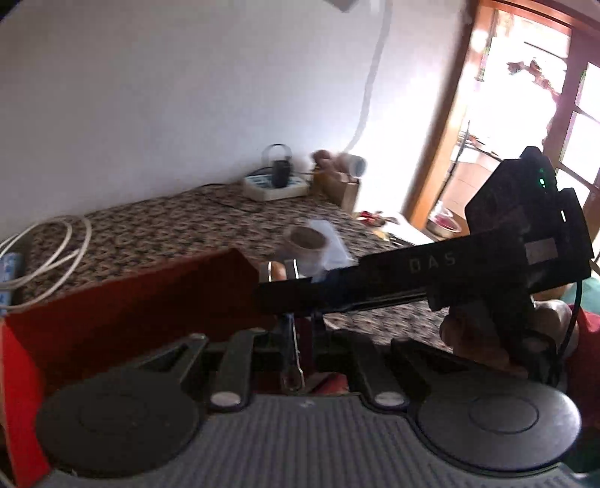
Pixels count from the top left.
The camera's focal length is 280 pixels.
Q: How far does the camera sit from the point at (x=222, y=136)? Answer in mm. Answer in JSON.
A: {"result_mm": 659}
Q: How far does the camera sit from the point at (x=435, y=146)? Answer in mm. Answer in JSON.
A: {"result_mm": 1411}
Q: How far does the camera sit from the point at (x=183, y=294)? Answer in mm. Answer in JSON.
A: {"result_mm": 292}
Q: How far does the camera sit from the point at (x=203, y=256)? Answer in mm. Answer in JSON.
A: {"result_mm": 286}
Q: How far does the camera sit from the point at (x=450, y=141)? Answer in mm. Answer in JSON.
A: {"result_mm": 1431}
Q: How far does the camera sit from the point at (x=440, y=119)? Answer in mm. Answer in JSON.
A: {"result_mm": 1333}
